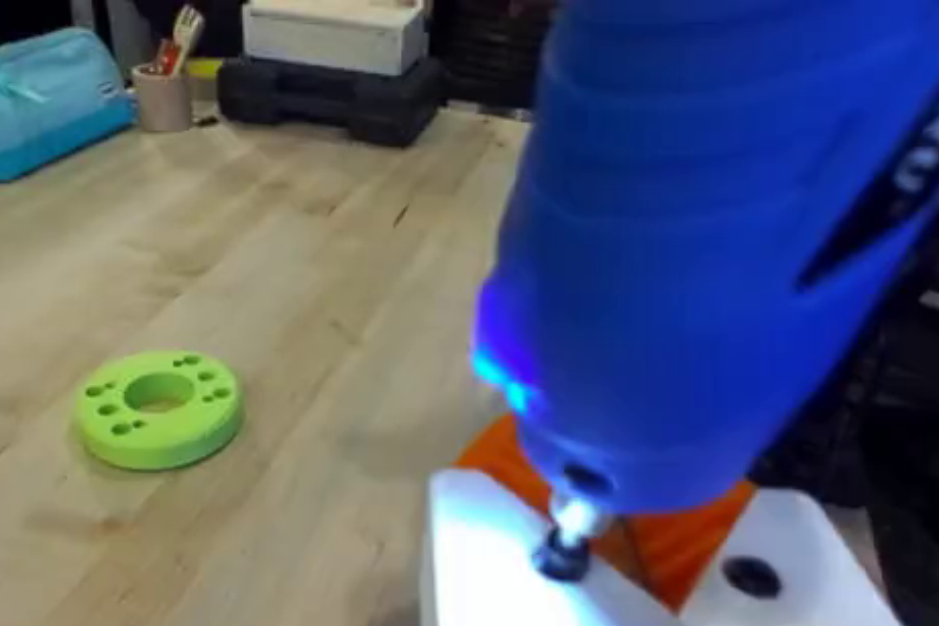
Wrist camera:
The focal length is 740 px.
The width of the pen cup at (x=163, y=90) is 5.3 centimeters.
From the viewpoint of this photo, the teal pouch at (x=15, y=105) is 67.1 centimeters away.
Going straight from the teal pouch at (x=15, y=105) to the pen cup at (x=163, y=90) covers 16.6 centimeters.
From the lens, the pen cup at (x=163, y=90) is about 79.2 centimeters away.
